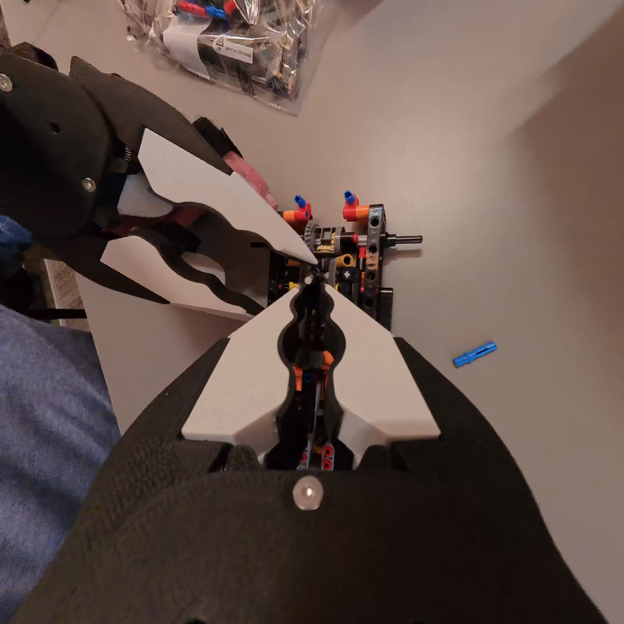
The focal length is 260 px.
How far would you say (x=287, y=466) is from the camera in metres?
0.162

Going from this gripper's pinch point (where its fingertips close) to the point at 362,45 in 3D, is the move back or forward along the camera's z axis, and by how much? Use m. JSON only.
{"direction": "forward", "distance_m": 0.030}

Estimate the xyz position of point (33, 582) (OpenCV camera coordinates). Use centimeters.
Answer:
(-20.8, 20.3, 19.6)

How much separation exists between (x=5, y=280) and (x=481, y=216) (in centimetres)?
50.3

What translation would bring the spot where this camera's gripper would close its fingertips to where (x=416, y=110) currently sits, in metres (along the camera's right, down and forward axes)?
(0.067, -0.116, 0.017)

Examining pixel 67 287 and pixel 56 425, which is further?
pixel 67 287

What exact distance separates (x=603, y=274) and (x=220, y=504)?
197 millimetres

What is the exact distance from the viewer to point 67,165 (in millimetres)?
119

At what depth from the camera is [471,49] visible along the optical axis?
0.520 ft

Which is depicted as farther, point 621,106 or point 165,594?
point 621,106

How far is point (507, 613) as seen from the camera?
0.037 meters

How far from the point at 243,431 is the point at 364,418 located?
0.030 meters

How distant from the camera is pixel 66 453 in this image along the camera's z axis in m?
0.230

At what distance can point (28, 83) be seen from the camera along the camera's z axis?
4.19 inches

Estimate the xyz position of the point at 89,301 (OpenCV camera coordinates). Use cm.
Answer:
(-24.9, -1.1, 29.3)

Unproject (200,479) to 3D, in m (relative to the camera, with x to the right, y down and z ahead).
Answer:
(-0.022, 0.033, 0.051)

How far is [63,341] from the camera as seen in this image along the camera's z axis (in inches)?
10.53

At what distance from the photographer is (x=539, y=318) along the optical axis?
146 mm

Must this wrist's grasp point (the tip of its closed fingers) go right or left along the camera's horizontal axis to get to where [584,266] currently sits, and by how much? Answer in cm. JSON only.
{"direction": "right", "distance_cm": 14.4}

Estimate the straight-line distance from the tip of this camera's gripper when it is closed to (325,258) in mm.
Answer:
26

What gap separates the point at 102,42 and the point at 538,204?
17.72 inches

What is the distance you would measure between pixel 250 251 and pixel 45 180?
0.120 m

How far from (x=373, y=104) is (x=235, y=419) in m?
0.214

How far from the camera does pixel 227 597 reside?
3.8 centimetres

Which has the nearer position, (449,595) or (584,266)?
(449,595)

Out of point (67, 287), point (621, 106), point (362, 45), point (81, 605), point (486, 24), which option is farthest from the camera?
point (67, 287)

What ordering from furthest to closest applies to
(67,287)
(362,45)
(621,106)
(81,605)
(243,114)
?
(67,287) → (243,114) → (362,45) → (621,106) → (81,605)
